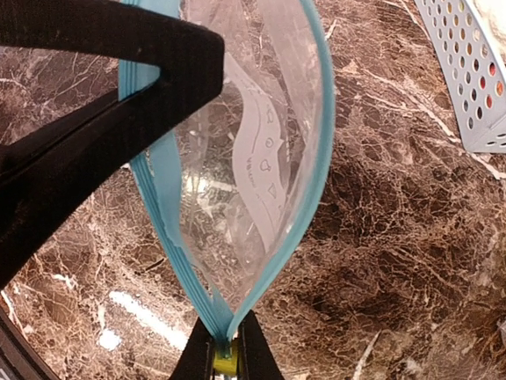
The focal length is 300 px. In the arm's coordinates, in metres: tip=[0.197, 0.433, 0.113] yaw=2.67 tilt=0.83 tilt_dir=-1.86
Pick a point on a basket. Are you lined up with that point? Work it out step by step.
Basket: pixel (480, 85)
Spot straight below the gripper: (226, 322)
Gap right in the picture ≈ 0.168 m
Gap up in the picture ≈ 0.119 m
Picture right, in the arm's axes = (cos(yaw), sin(yaw)) = (cos(2.67), sin(2.67)) = (-0.891, 0.454)
Picture up, in the arm's axes = (-sin(yaw), cos(yaw)) = (-0.454, -0.891)
Move = gap right × picture right + gap up × picture up = 0.168 × (-0.891, 0.454) + 0.119 × (-0.454, -0.891) = (-0.204, -0.030) m
Goal = tip + move = (0.197, 0.433) + (-0.204, -0.030) = (-0.007, 0.403) m
Length of the move = √((-0.204)² + (-0.030)²) = 0.206 m
Lined up (within 0.02 m)? 0.206 ≥ 0.02, so no
